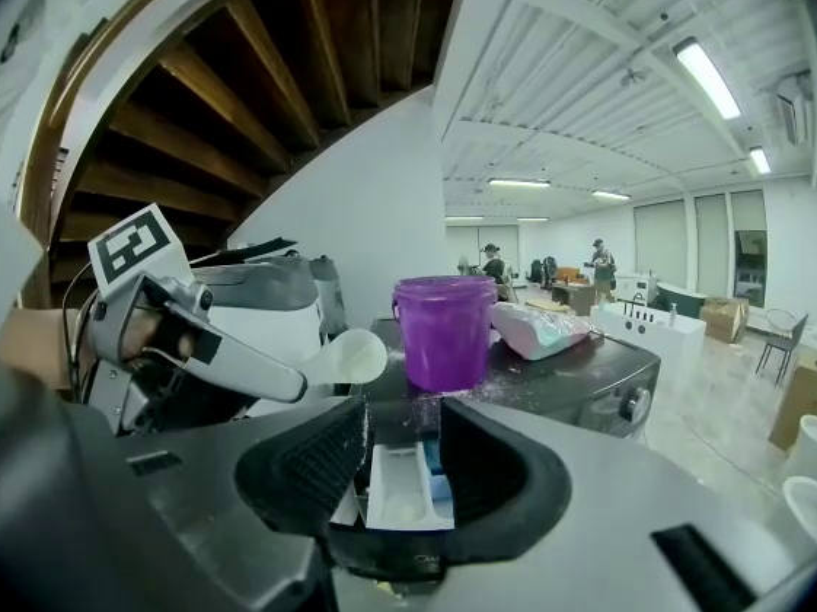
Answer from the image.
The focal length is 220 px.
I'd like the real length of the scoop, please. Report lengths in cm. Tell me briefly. I make the scoop about 6.6 cm.
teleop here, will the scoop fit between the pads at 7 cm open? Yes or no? Yes
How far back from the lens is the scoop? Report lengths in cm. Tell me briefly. Around 17.4 cm.
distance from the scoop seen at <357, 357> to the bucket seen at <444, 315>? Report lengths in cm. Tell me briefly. Straight line: 15.1 cm.
